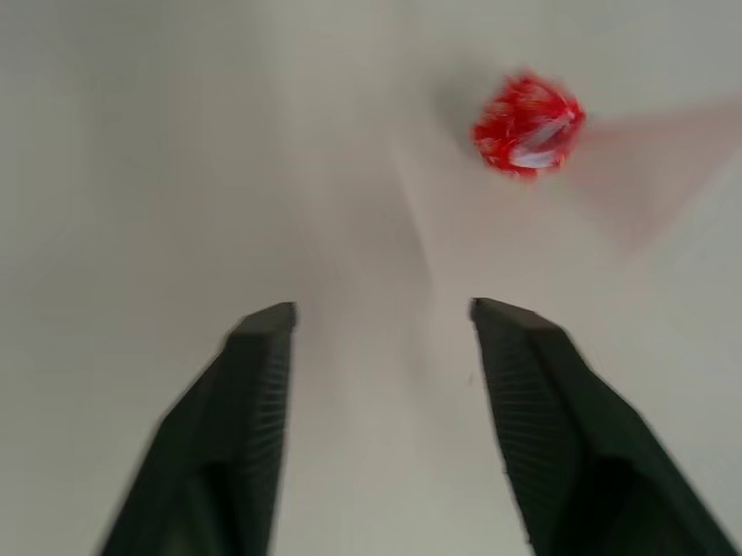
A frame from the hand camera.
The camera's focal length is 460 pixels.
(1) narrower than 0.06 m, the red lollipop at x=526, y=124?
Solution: Yep.
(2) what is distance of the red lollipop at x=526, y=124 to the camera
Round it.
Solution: 0.13 m.
